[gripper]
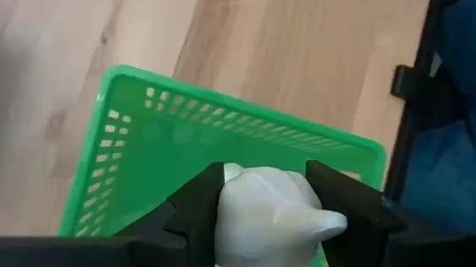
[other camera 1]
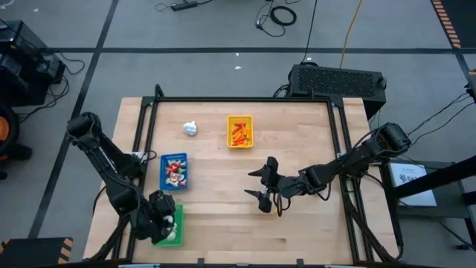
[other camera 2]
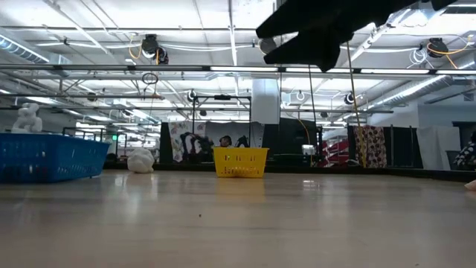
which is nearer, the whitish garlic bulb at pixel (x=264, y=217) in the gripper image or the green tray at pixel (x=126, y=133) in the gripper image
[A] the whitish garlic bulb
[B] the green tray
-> A
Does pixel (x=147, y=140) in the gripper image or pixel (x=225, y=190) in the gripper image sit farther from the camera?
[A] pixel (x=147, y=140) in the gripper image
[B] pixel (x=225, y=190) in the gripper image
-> A
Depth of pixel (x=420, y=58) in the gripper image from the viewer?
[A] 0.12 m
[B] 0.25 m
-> B
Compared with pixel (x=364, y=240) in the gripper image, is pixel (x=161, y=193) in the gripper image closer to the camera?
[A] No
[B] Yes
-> A
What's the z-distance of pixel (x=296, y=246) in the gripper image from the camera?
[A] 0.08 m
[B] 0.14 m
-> A
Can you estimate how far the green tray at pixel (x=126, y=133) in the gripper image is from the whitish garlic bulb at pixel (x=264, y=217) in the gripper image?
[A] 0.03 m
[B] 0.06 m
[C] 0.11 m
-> C
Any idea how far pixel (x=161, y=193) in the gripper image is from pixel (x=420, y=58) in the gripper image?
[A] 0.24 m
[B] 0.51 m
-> A
